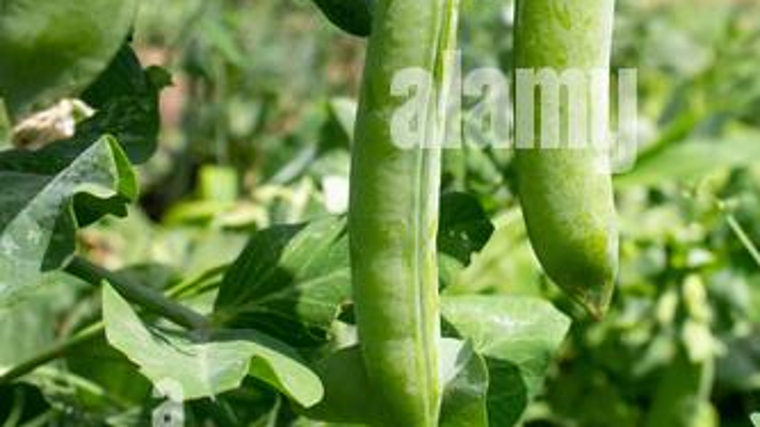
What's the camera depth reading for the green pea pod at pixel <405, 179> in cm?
approx. 37.3 cm
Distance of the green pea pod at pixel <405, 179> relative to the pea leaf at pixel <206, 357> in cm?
approx. 4.7 cm
